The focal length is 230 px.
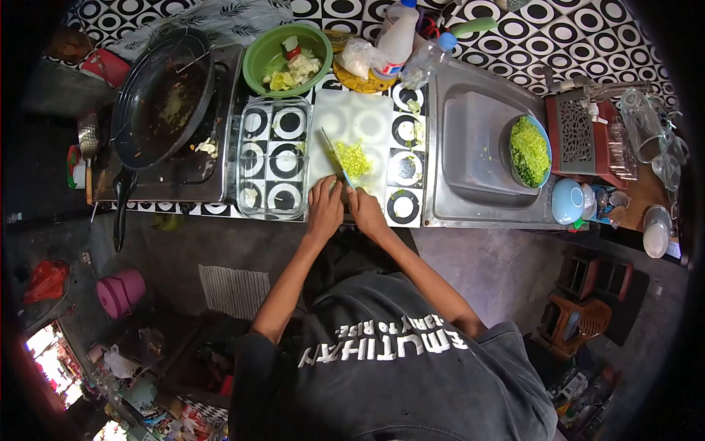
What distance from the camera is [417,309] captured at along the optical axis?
0.296m

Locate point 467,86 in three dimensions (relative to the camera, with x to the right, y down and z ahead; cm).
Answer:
(35.3, -38.4, 53.6)

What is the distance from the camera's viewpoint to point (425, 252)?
1446 millimetres

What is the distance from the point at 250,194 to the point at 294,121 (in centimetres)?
21.2

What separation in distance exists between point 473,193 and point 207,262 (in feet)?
5.227

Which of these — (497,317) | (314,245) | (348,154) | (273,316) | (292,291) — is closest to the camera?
(273,316)

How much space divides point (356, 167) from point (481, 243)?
1398 mm

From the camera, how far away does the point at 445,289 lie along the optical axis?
1.234ft

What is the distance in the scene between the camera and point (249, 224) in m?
1.317

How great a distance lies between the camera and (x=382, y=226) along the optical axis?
459mm

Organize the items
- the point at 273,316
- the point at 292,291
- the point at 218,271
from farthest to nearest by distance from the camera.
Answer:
1. the point at 218,271
2. the point at 292,291
3. the point at 273,316

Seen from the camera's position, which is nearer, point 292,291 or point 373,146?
point 292,291

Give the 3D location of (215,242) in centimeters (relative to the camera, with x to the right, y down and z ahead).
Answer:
(-89.7, 19.2, 129.0)

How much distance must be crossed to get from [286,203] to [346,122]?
250 mm

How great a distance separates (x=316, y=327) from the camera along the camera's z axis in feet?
0.992

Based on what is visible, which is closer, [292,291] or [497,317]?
[292,291]

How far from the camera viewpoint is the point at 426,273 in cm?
39.9

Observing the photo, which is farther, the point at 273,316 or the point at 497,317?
the point at 497,317

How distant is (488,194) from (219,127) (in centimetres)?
80.7

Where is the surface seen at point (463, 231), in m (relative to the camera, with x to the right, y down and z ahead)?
(0.799, 0.129, 1.460)

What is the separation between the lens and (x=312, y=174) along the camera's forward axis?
1.802 feet

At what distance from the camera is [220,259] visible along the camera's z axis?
131.7cm

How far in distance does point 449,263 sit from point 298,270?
135.1 centimetres
